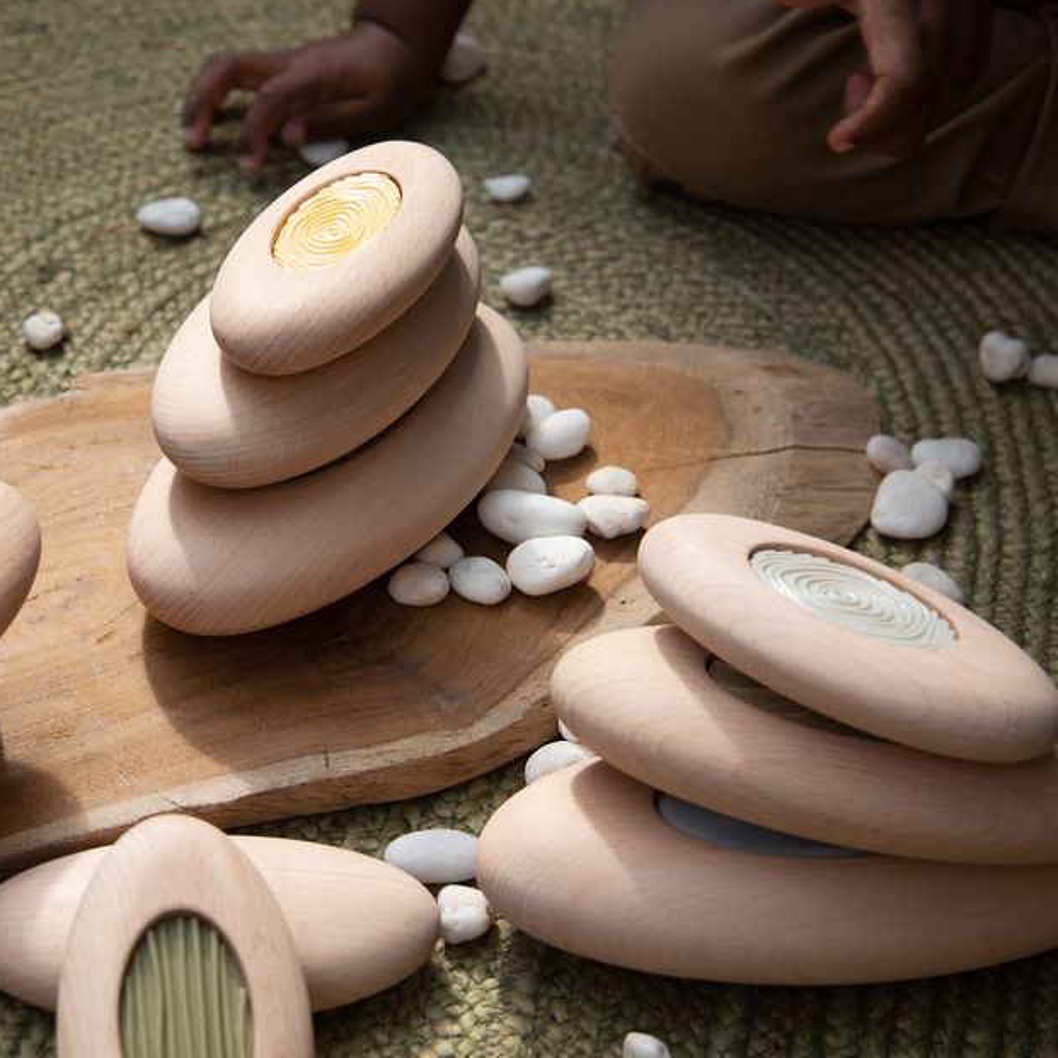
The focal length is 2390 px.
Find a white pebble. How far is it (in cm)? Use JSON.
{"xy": [529, 515], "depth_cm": 78.8}
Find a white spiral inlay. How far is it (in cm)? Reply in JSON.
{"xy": [852, 598], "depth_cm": 69.0}
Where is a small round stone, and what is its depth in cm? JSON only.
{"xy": [435, 856], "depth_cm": 71.4}
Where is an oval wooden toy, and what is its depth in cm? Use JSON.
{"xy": [307, 888], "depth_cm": 67.3}
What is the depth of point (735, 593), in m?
0.67
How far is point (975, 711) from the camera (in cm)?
64.8
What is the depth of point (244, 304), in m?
0.72
